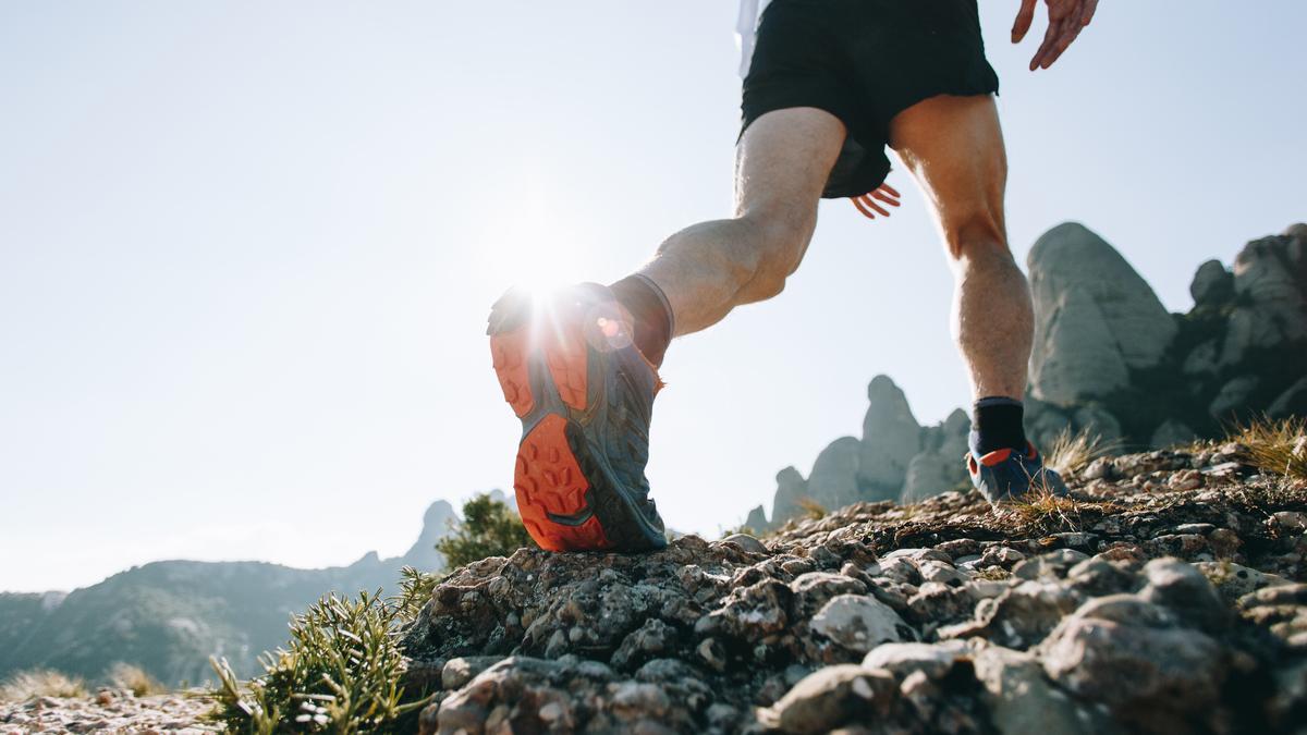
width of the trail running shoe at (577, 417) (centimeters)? roughly 13.1 centimeters
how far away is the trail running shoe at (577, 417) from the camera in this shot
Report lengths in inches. It's roughly 30.7 inches from the lens.
